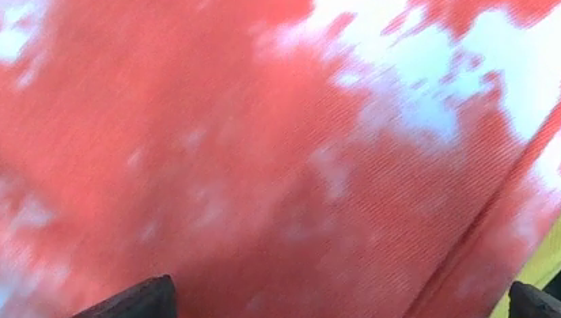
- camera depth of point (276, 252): 15 centimetres
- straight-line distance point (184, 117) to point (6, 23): 5 centimetres
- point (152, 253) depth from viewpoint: 16 centimetres
